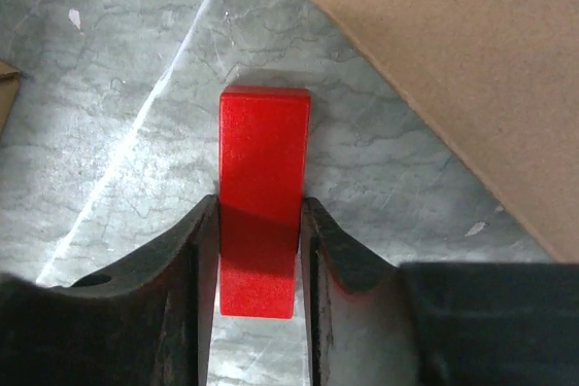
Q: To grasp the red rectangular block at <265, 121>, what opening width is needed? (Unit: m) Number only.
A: 0.027
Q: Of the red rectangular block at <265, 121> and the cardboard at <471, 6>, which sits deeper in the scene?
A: red rectangular block
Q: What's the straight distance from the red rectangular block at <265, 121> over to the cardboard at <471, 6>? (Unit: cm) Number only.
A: 7.0
